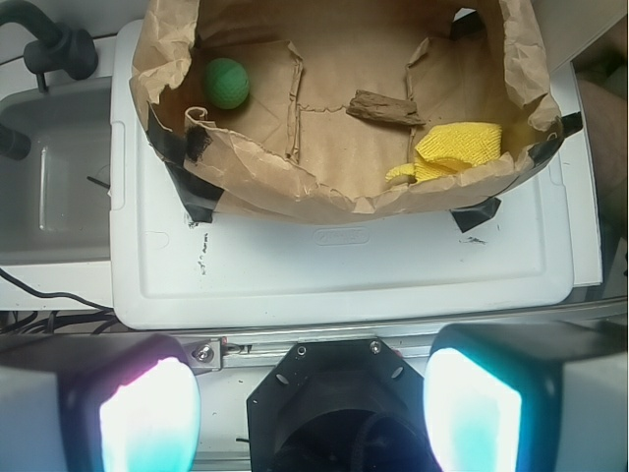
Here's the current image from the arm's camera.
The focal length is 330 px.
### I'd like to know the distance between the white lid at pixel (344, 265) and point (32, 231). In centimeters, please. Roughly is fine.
~33 centimeters

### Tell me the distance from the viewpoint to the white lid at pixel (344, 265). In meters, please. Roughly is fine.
~0.28 meters

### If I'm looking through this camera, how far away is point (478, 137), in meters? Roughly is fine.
~0.22 meters

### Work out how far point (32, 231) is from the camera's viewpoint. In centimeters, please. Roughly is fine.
~33 centimeters

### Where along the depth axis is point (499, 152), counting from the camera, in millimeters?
~213 millimeters

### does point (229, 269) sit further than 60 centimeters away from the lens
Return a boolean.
False

